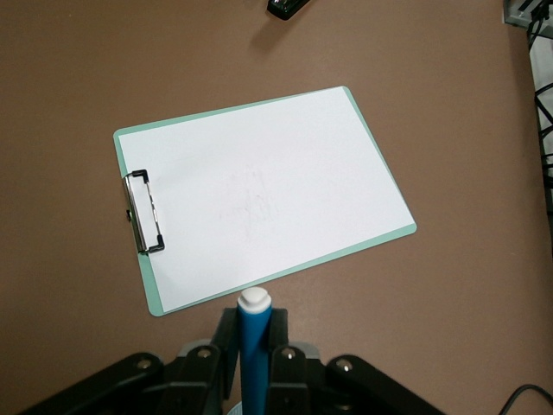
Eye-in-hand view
Q1. How far does the camera sit from the point at (308,232) in meters? A rough figure will do.
A1. About 0.38 metres.

Q2. which one closer to camera, the point at (349,23) or the point at (27,84)?
A2. The point at (27,84).

Q3. Depth to the point at (281,13), please. Measure in meters. A rough figure will do.
A3. About 0.49 metres.

Q4. Give the 3D distance separating the point at (27,84) and the point at (280,298). Measure in meters. A rough figure will do.
A4. About 0.39 metres.

Q5. Could you tell me how far apart the point at (65,386) and the point at (338,309) really are in meters? A rough figure will do.
A5. About 0.26 metres.

Q6. What's the z-distance of the point at (280,298) from the camera in meters? A rough figure will do.
A6. About 0.35 metres.

Q7. Work out how far the point at (349,23) is from the point at (281,13). Measure in meters. A rough figure will do.
A7. About 0.11 metres.

